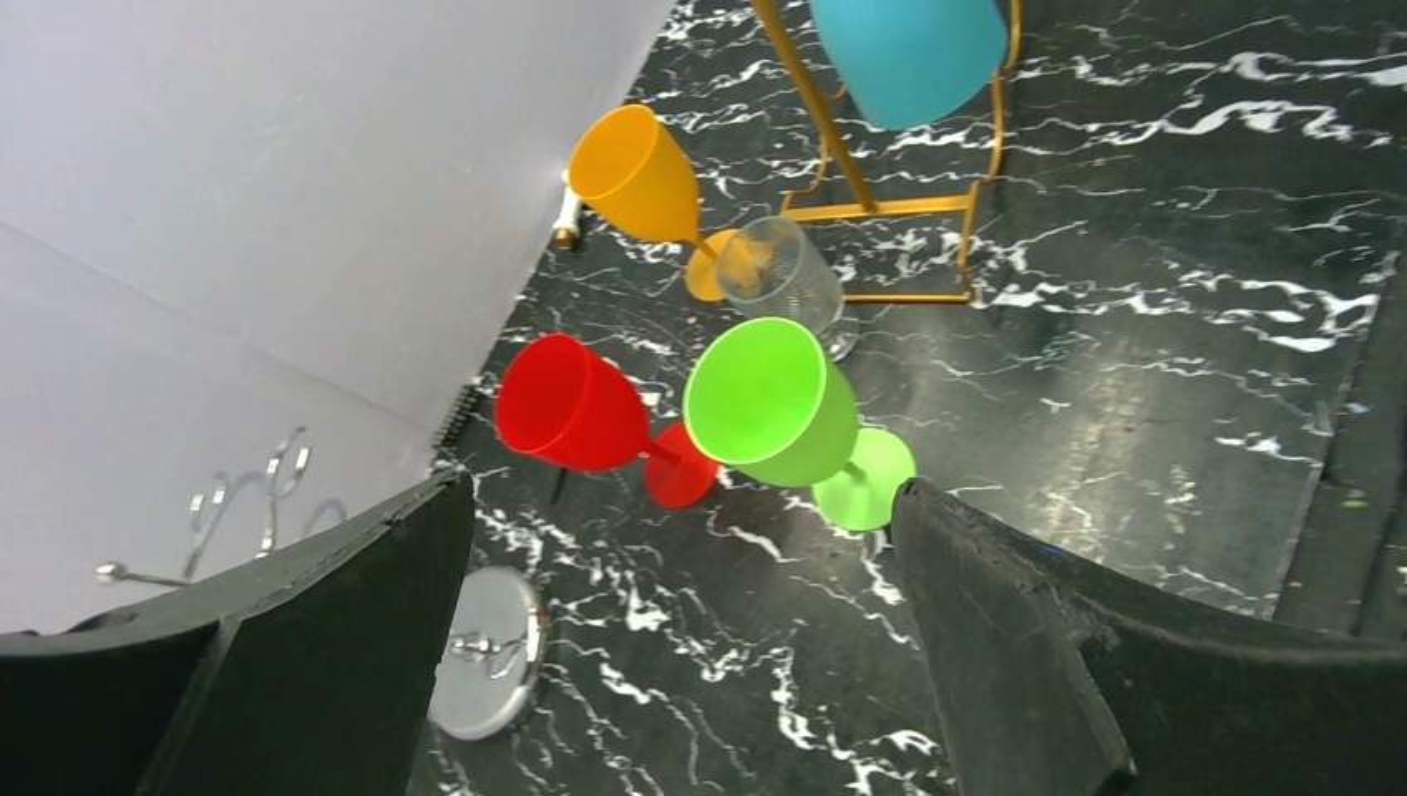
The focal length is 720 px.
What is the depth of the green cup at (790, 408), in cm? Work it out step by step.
True size ≈ 9.6 cm
Edges: (699, 363), (855, 440)
Size in the image = sqrt((855 - 699)^2 + (440 - 363)^2) = 174 px
Distance from the camera = focal length * true size / size in the image = 720 * 9.6 / 174 = 39.7 cm
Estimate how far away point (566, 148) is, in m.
0.82
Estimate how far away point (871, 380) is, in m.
0.53
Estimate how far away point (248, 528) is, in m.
0.67
